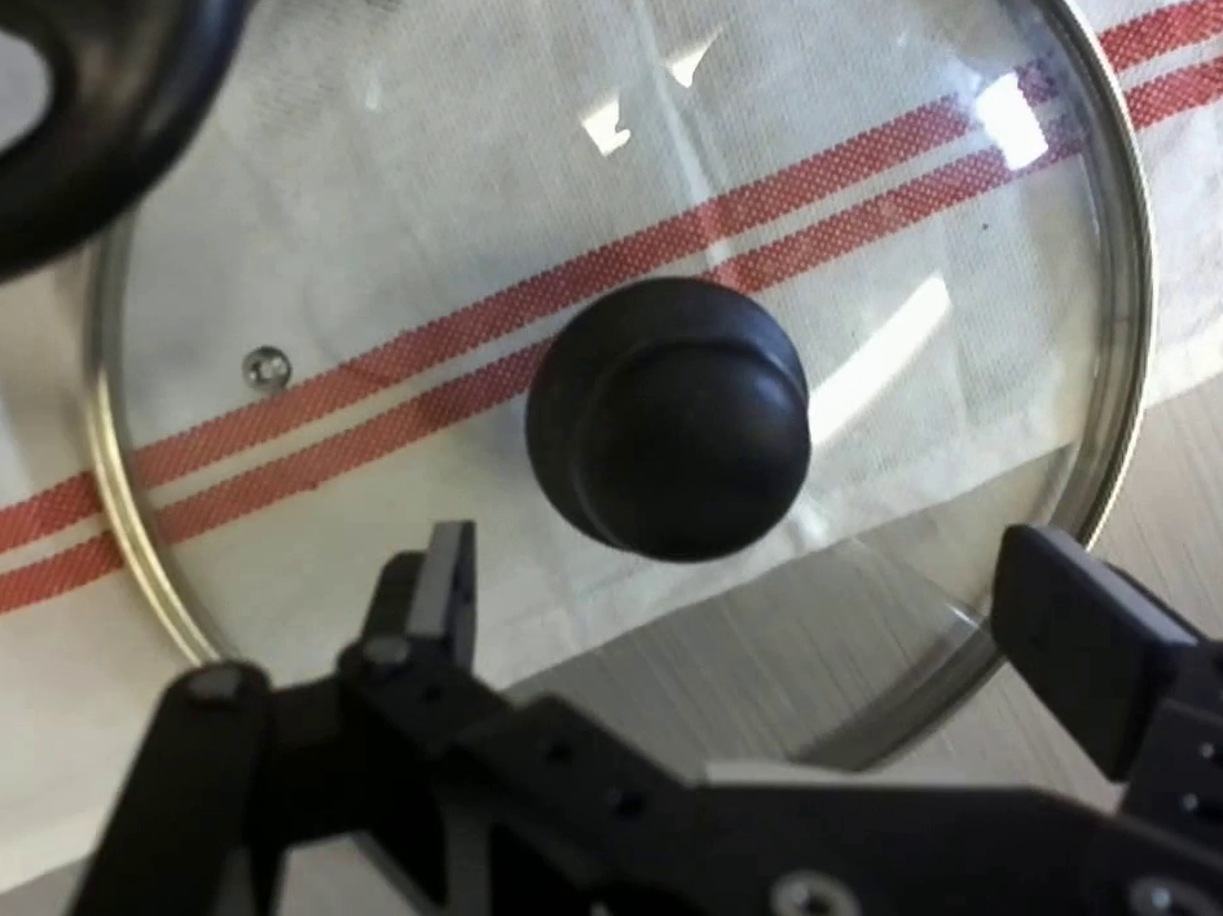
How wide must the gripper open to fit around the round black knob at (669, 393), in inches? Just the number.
2.2
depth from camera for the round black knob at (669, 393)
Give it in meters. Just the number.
0.171
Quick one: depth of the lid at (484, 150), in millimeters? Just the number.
208
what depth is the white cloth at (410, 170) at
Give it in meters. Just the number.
0.207
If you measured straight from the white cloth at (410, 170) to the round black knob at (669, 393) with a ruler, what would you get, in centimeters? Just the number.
8.1
